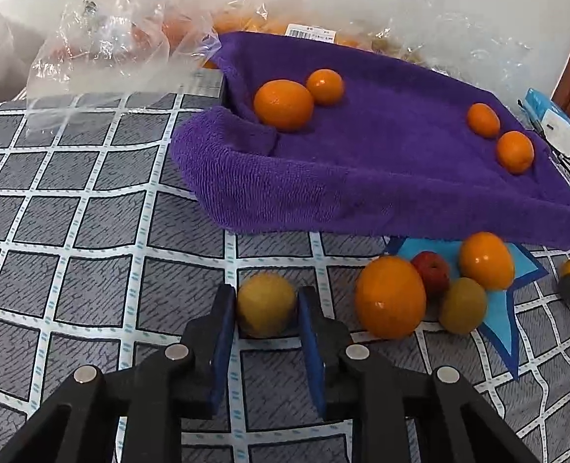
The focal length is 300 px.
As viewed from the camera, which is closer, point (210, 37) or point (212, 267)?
point (212, 267)

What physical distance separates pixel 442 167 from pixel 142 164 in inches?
8.34

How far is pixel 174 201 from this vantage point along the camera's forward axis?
0.146 m

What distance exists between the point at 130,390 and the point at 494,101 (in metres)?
0.433

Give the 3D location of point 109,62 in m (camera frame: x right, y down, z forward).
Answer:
(-0.148, -0.143, 0.196)

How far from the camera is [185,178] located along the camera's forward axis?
13.4 centimetres

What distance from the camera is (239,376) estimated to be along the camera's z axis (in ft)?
0.343

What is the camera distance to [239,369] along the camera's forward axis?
0.107 metres

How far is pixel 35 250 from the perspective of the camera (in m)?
0.114

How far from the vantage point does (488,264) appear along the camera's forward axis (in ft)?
0.447

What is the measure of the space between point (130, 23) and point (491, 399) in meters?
0.383

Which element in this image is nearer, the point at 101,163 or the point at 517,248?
the point at 101,163

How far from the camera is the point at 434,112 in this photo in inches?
10.84

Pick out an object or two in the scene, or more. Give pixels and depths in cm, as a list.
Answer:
- greenish-brown fruit (462, 306): 12.1 cm
- yellowish fruit (267, 304): 10.7 cm
- purple towel (369, 172): 13.3 cm
- grey checked bed cover (49, 230): 12.3 cm
- small red fruit (433, 271): 13.2 cm

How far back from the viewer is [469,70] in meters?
0.349

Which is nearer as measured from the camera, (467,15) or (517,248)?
(517,248)

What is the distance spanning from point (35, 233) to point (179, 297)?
0.297ft

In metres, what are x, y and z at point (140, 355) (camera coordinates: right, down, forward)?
(-0.054, 0.048, 0.100)
